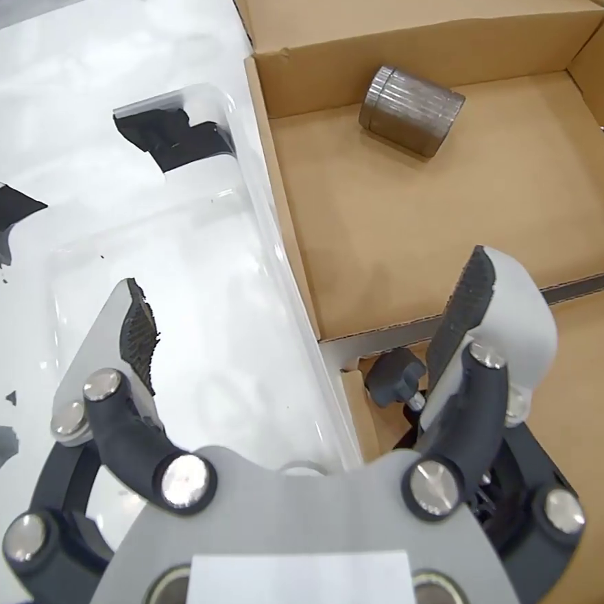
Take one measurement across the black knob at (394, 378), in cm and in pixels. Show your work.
Actual size: about 2.7 cm
Endpoints: (393, 402), (397, 348)
Apparent size = sqrt((397 - 393)^2 + (402 - 348)^2) = 54 px
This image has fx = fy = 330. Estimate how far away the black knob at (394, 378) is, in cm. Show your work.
Depth = focal length * actual size / apparent size = 330 * 2.7 / 54 = 16.5 cm
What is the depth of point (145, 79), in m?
0.312
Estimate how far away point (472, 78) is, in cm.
29.3
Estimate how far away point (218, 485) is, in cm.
5.6
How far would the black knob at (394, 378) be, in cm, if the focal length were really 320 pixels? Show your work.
Depth = focal length * actual size / apparent size = 320 * 2.7 / 54 = 16.0 cm
